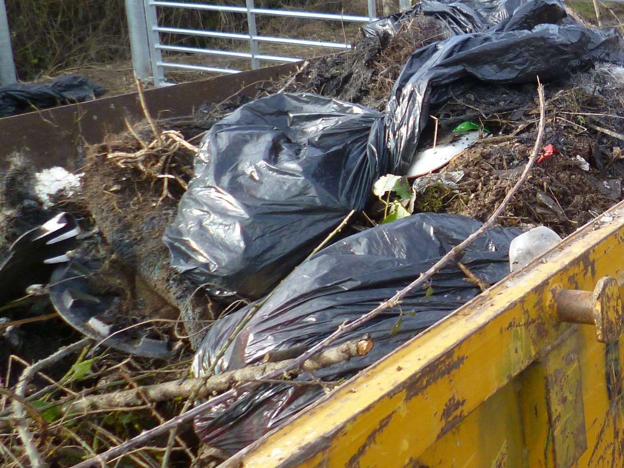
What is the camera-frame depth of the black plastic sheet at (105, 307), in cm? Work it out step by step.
Edges: (63, 263), (165, 359)
Actual span across the line of sight ≈ 35.1 cm
Apparent span = √((165 − 63)² + (359 − 263)²) = 140 px
Focal length ≈ 710 px
Distance from the camera = focal length × actual span ÷ apparent span = 710 × 35.1 ÷ 140 = 178.0 cm
